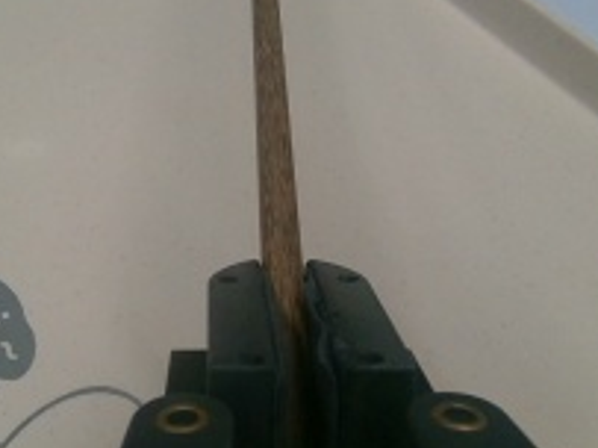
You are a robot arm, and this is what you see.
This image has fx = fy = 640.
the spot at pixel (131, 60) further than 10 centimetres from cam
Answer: yes
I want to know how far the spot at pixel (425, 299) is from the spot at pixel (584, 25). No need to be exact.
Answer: roughly 12 centimetres
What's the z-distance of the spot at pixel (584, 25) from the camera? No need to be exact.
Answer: roughly 22 centimetres
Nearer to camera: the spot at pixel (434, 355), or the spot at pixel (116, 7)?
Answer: the spot at pixel (434, 355)
